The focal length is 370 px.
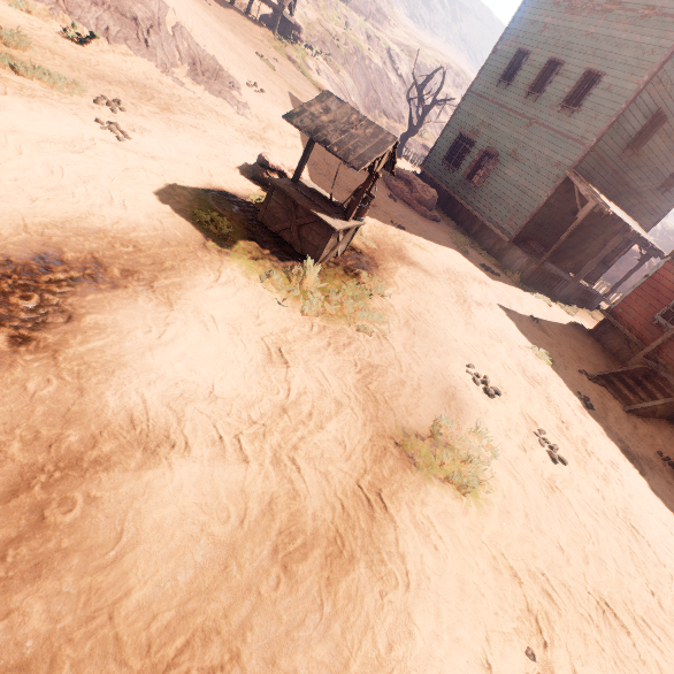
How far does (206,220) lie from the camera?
5.74m

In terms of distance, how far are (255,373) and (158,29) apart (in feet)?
41.6

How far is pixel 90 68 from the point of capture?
8497 millimetres

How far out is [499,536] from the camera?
3.79 metres

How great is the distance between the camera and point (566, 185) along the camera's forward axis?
14.3 metres

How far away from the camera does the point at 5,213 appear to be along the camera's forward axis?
3.87 m

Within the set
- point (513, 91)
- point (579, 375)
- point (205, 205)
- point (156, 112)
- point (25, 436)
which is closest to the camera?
point (25, 436)

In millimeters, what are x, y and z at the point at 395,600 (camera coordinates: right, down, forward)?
(437, 1983, 2754)

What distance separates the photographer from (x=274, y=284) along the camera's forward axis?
535 cm

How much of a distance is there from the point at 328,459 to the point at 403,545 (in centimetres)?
96

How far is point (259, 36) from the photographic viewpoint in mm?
19945

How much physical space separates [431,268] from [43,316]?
8.65 meters

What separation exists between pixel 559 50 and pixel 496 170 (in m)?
4.80

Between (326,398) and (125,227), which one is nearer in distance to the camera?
(326,398)

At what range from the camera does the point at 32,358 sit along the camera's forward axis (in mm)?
2884

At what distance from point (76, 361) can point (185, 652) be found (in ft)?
7.41

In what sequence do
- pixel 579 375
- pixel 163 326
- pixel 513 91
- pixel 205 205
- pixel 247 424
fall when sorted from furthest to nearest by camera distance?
pixel 513 91
pixel 579 375
pixel 205 205
pixel 163 326
pixel 247 424

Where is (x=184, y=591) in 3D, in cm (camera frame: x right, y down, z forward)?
(-93, 156, 225)

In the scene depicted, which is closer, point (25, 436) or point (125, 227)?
point (25, 436)

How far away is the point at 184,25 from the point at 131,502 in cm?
1442

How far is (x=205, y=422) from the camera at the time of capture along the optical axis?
3.20 metres

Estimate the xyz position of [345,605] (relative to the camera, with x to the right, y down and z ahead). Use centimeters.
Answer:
(6, 188, 257)

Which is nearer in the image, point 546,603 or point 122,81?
point 546,603
